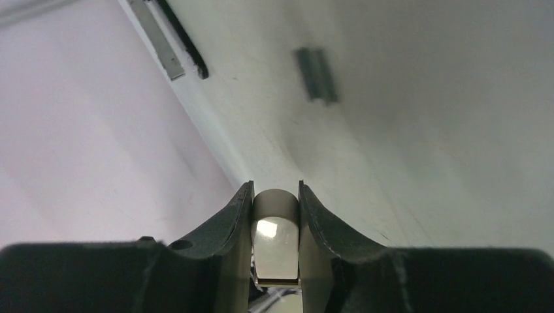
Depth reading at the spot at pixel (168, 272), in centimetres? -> about 3.7 centimeters
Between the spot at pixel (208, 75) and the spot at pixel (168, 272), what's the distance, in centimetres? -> about 28.9 centimeters
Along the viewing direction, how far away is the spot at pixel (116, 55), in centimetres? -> about 75.5 centimeters
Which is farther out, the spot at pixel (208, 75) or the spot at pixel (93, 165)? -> the spot at pixel (93, 165)
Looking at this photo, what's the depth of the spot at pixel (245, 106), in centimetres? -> about 25.2 centimeters
